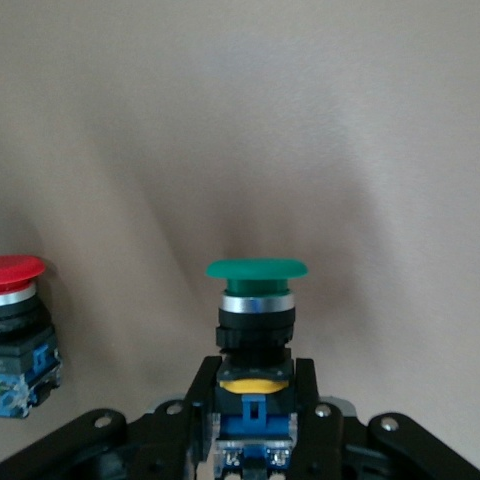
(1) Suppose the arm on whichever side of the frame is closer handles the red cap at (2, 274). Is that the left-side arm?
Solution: yes
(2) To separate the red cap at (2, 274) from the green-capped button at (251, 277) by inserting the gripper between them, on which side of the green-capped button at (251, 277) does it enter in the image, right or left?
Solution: left
